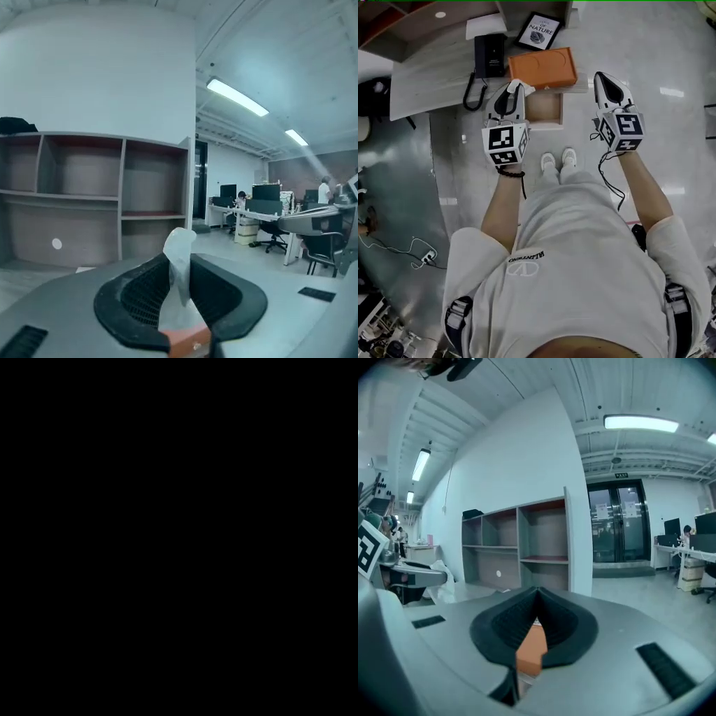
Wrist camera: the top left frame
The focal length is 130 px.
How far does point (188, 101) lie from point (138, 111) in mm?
302

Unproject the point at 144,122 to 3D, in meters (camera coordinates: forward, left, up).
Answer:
(0.588, 0.163, 0.274)

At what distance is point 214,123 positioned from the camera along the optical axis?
8.927 feet

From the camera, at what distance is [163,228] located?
58.2 centimetres

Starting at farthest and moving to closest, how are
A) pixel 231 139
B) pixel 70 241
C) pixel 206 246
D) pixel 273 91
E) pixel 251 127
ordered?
pixel 231 139, pixel 251 127, pixel 206 246, pixel 273 91, pixel 70 241

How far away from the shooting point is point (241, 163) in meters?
4.212

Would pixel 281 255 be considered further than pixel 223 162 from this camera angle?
No

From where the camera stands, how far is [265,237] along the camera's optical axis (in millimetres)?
2428

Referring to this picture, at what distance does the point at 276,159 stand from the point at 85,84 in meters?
5.690

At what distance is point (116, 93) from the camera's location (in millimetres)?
535

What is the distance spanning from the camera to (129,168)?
0.545 m

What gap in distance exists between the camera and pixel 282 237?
2.129 m

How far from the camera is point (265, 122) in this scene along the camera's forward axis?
2.612m

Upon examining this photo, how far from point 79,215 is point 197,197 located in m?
3.365

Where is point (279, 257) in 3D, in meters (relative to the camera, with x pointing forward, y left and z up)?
(1.655, -1.764, -1.342)

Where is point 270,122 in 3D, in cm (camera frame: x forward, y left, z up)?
(230.8, -194.7, 122.4)

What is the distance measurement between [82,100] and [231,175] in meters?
4.169

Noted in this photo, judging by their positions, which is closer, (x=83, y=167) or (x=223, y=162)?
(x=83, y=167)

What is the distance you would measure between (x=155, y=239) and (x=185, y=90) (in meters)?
0.846

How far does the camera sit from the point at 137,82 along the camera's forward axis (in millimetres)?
580

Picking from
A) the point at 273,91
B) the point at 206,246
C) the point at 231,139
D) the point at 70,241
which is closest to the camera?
the point at 70,241

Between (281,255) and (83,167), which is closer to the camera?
(83,167)

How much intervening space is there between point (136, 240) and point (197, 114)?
8.533ft
